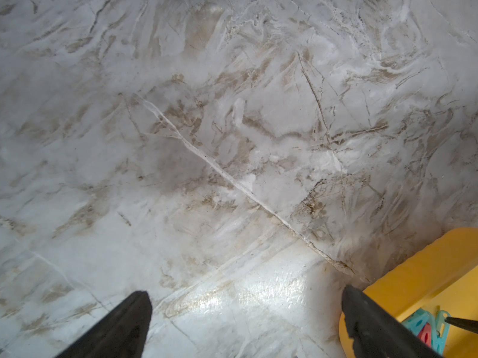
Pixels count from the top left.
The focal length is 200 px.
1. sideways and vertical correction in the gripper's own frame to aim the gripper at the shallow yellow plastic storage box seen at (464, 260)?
Right by 217 mm, down by 66 mm
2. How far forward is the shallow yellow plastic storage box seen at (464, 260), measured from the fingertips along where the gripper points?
Roughly 85 mm
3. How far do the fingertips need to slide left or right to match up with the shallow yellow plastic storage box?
Right by 217 mm
